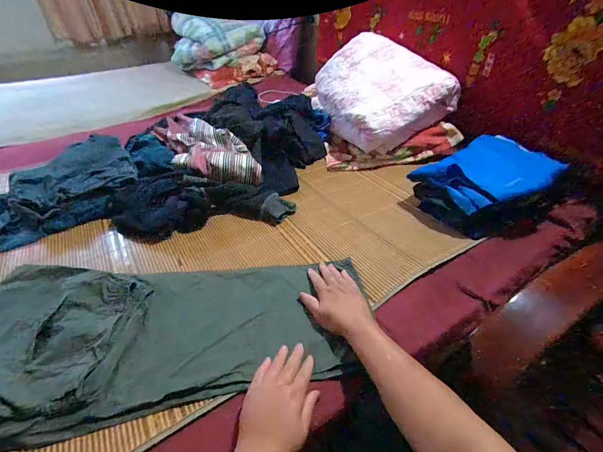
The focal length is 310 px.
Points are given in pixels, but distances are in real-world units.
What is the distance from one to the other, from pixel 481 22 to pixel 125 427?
1.204 metres

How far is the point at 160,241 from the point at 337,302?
43.4cm

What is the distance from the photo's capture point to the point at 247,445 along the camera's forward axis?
1.208 ft

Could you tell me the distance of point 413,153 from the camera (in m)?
0.970

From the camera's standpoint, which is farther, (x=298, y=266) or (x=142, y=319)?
(x=298, y=266)

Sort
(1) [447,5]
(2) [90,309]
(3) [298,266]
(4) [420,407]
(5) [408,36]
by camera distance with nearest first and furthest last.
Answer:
(4) [420,407], (2) [90,309], (3) [298,266], (1) [447,5], (5) [408,36]

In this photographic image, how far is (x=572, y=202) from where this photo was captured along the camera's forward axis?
71.6 cm

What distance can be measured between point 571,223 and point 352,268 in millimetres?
540

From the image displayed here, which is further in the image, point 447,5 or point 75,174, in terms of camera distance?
point 447,5

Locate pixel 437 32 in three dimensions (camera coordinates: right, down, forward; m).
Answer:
(0.433, -0.619, 0.983)

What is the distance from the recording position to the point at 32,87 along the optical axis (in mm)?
1521

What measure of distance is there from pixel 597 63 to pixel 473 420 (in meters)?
0.792

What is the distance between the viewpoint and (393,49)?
1039 mm

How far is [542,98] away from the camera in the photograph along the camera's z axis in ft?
2.698

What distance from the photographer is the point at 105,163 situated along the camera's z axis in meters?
0.842

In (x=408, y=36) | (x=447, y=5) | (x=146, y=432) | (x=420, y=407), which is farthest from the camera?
(x=408, y=36)

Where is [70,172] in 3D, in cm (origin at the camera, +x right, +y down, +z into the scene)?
(-58.9, -13.6, 78.6)

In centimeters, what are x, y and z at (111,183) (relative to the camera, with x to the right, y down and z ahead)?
(-48.0, -10.6, 77.7)

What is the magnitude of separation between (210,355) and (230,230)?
0.335 metres

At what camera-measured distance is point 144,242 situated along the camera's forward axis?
0.713 meters

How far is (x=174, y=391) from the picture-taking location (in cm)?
44.0

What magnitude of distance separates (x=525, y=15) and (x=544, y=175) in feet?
1.453

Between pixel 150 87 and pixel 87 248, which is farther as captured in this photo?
pixel 150 87
